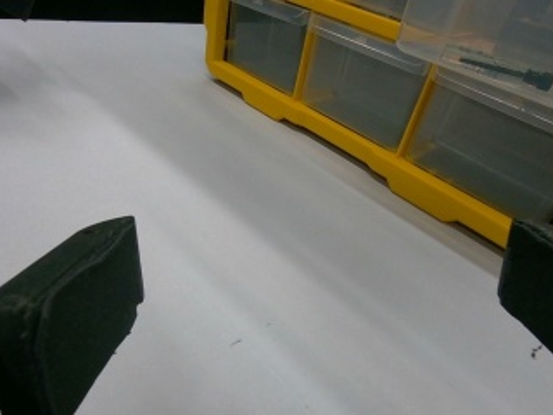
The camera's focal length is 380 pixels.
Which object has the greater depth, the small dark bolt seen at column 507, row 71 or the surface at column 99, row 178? the surface at column 99, row 178
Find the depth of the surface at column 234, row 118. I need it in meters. roughly 0.372 m
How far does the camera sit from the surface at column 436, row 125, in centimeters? roughly 27.8 cm
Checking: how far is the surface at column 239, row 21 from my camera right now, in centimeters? roughly 39.7 cm
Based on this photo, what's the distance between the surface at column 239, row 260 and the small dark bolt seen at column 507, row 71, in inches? roughly 6.8 in
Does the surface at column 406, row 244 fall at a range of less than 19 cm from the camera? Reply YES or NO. NO
